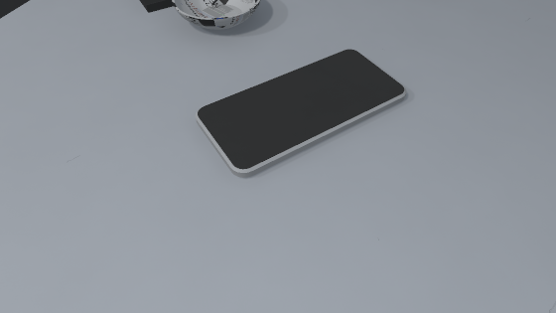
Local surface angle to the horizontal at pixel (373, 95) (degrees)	0
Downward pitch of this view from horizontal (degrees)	49
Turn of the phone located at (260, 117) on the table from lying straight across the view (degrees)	32
